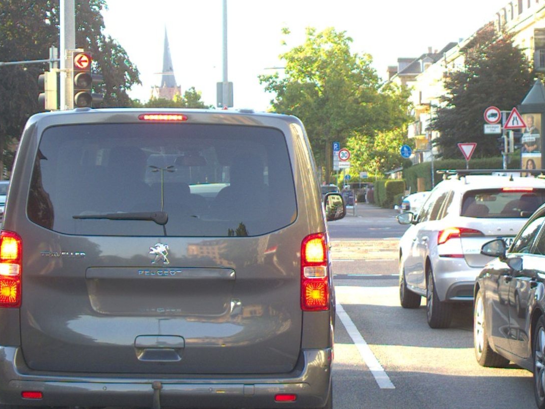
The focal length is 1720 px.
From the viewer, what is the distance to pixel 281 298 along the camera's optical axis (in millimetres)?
8966

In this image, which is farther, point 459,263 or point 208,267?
point 459,263

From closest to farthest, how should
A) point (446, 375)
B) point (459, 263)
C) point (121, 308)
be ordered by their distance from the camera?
1. point (121, 308)
2. point (446, 375)
3. point (459, 263)

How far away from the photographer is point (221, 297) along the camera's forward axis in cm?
898

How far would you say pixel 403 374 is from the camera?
13.4m

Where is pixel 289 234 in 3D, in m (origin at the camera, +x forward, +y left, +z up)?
(8.95, -0.09, -0.16)

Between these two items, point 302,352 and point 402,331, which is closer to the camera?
point 302,352

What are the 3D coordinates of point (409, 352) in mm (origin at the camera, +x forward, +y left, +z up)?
(15264, -1216, -1300)

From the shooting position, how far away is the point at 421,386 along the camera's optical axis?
12.7 metres

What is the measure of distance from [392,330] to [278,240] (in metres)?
8.57

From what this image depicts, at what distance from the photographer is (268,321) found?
8.91 m

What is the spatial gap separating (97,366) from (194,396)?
540 mm

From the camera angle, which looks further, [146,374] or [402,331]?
[402,331]

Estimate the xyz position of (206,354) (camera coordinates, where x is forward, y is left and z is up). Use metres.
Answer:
(8.92, 0.34, -0.77)

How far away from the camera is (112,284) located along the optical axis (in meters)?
8.92

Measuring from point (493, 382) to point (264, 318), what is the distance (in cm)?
460

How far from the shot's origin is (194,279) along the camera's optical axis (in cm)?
889

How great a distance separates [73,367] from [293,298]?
1198 mm

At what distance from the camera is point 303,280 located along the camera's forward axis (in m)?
8.97

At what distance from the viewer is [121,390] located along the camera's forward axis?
8.81 metres

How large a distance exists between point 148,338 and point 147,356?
0.11 metres

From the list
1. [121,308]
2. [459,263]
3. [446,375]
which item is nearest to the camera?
[121,308]

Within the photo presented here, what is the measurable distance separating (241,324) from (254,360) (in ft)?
0.64
